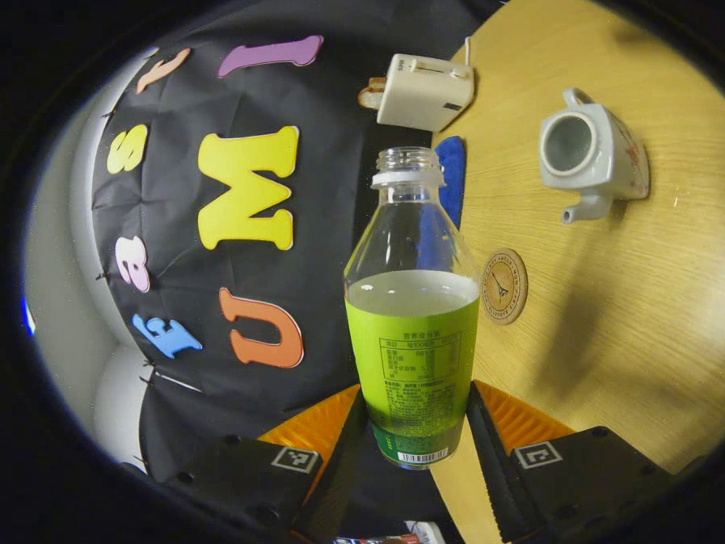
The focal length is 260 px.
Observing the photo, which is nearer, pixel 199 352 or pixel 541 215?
pixel 541 215

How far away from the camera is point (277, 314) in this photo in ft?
2.362

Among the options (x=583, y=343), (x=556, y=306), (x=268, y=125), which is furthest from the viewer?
(x=268, y=125)

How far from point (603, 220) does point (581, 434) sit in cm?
16.7

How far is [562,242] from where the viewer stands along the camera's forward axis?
0.172m

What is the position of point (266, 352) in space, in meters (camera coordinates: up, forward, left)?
(-0.283, 0.759, 0.320)

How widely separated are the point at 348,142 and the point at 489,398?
61.1cm

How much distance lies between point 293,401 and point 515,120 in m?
1.033

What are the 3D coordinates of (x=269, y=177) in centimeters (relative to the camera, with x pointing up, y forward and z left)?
(26.0, 57.1, 23.8)

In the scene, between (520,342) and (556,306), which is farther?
(520,342)

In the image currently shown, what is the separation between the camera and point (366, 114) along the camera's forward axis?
51.4 centimetres

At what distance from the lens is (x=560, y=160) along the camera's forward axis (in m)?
0.102

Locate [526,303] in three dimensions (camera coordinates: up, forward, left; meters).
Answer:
(-0.035, 0.217, -0.161)

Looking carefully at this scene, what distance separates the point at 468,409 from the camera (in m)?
0.109

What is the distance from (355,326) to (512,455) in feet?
0.266

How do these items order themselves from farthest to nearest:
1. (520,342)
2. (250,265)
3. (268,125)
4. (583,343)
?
(250,265)
(268,125)
(520,342)
(583,343)

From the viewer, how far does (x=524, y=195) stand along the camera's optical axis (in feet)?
0.741

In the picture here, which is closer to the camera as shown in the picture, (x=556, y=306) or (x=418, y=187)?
(x=418, y=187)

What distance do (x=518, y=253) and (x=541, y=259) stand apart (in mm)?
38

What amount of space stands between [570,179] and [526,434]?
0.470 feet

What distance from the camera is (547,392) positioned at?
6.28 inches

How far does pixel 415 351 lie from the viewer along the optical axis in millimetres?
85

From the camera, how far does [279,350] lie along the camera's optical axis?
2.478 feet
